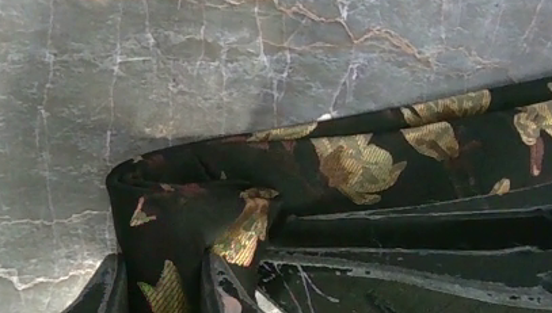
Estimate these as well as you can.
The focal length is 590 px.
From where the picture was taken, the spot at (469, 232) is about 0.156 m away.
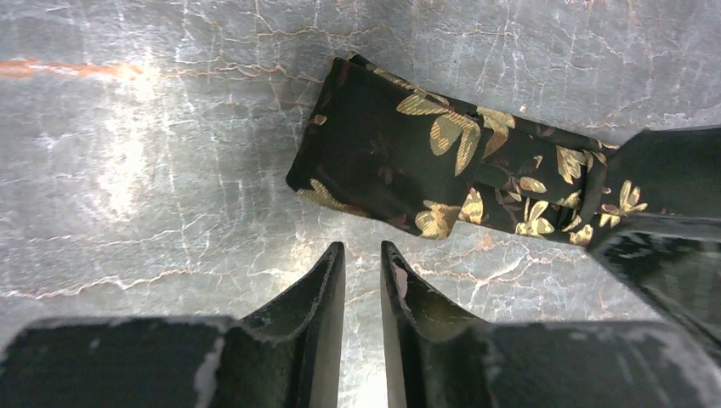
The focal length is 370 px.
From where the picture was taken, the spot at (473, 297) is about 0.226 m away.
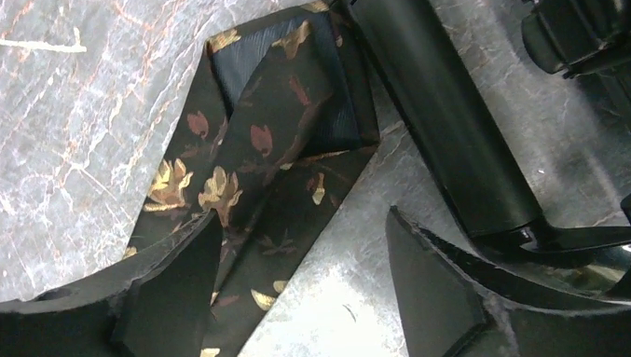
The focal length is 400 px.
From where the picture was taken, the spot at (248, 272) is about 0.167 m away.
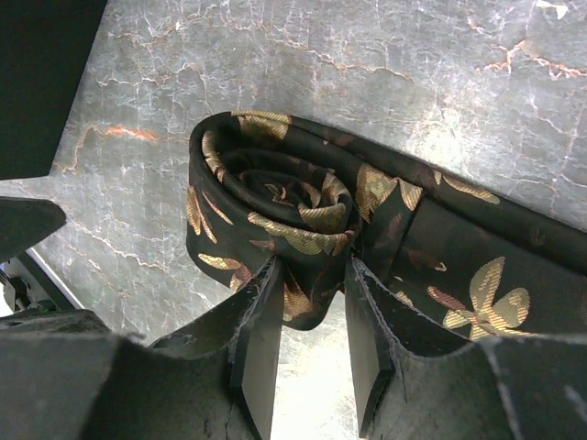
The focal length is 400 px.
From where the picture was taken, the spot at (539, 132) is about 0.122 m away.
